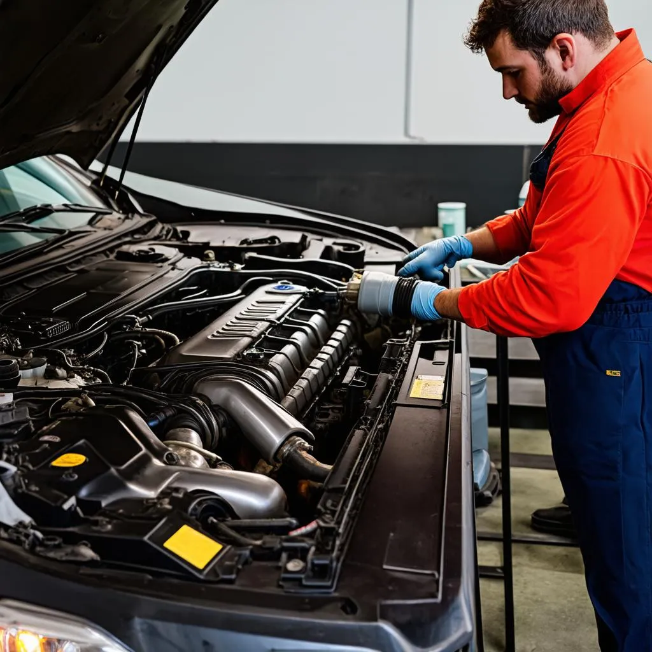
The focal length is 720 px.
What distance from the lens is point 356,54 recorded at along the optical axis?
4355 millimetres

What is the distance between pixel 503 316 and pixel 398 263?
3.30 feet

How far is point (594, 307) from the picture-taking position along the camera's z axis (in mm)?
1368

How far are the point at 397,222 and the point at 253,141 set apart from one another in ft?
3.49

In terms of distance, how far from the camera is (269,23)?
14.4 ft

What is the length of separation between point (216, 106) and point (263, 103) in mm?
308

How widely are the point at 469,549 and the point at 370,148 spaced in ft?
12.4

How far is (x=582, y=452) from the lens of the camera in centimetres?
153

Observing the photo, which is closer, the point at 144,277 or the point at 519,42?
the point at 519,42

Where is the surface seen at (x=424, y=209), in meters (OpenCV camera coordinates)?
(0.62, -0.73, 4.54)

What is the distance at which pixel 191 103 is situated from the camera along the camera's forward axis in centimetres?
464

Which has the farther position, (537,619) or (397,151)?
(397,151)

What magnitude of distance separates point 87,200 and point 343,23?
2.39 metres

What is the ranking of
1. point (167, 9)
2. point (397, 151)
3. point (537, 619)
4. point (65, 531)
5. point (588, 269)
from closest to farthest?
point (65, 531), point (588, 269), point (167, 9), point (537, 619), point (397, 151)

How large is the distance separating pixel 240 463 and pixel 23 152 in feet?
3.39

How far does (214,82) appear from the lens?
4.57m

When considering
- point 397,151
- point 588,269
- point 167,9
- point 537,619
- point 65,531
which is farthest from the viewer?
point 397,151

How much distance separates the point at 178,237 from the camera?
2.65 metres

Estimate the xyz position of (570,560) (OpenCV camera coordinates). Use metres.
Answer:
(0.84, 0.81, 2.46)

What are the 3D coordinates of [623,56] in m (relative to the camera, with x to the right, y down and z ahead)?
(0.58, -0.52, 1.39)

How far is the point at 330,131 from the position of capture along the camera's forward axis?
4.54 metres

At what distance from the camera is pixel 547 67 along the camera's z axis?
140cm

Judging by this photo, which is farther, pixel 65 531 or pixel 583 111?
pixel 583 111
